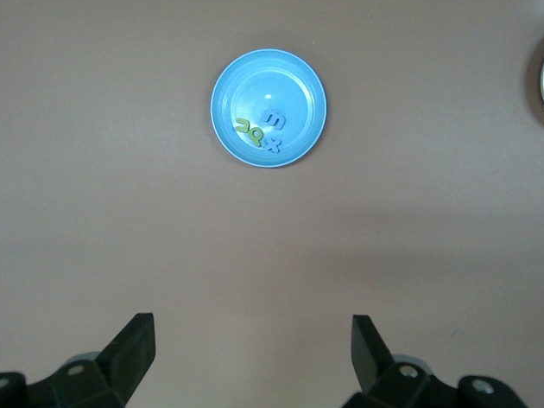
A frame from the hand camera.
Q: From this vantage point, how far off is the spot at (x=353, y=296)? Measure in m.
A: 0.628 m
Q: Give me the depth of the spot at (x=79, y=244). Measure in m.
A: 0.631 m
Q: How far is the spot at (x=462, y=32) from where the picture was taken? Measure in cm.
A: 57.5 cm
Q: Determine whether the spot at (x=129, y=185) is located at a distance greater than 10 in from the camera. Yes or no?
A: Yes
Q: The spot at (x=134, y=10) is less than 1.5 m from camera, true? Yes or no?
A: Yes
